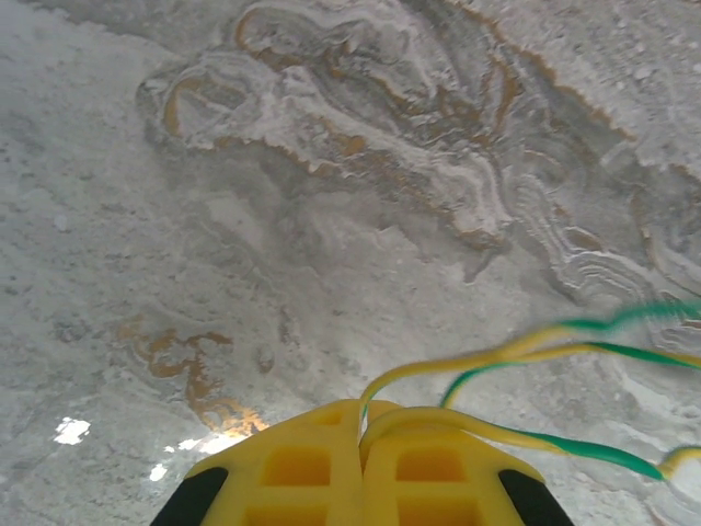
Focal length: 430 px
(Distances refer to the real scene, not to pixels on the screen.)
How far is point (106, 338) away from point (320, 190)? 2.6 inches
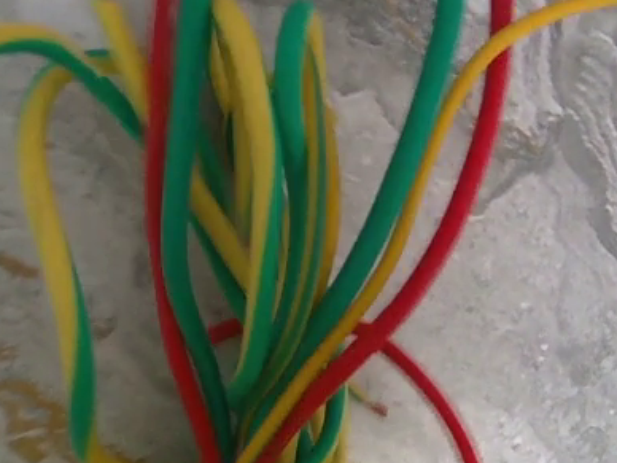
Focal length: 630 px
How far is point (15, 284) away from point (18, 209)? 0.4 inches
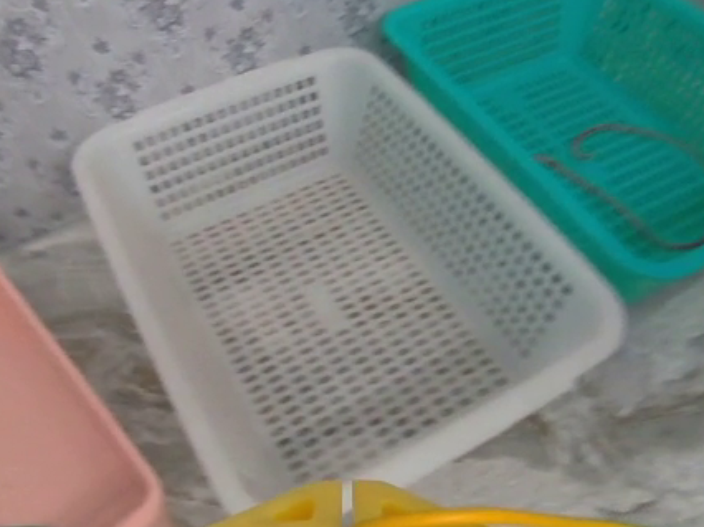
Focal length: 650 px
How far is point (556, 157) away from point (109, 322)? 16.9 inches
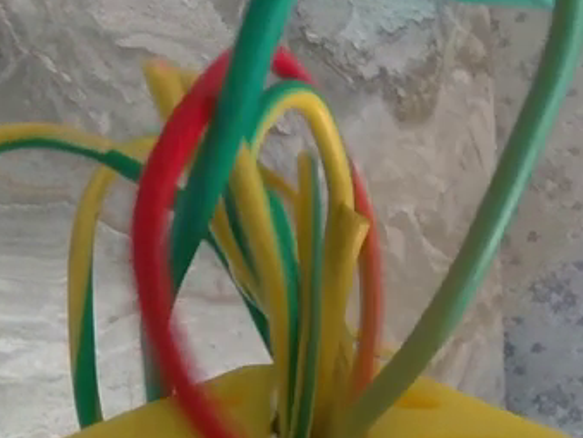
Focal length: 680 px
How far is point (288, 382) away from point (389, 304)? 15.1 inches
